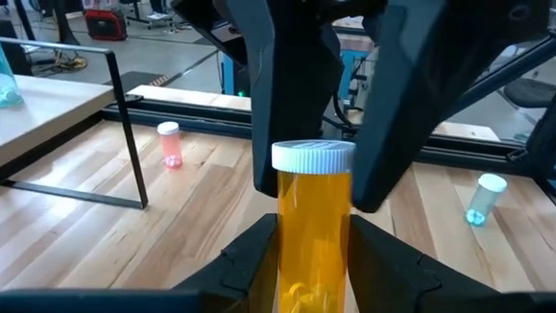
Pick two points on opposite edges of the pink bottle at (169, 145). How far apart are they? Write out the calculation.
True span ≈ 6.5 cm
Endpoints: (167, 122), (172, 167)
Span in the image = √((172 - 167)² + (167 - 122)²) = 45 px
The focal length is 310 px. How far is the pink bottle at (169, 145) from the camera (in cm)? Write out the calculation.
Depth = focal length · true span / span in the image = 310 · 6.5 / 45 = 44.8 cm
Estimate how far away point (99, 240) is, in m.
0.327
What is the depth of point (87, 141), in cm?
49.6
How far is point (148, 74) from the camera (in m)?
2.924
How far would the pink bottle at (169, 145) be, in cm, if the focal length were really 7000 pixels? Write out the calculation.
Depth = focal length · true span / span in the image = 7000 · 6.5 / 45 = 1011.1 cm
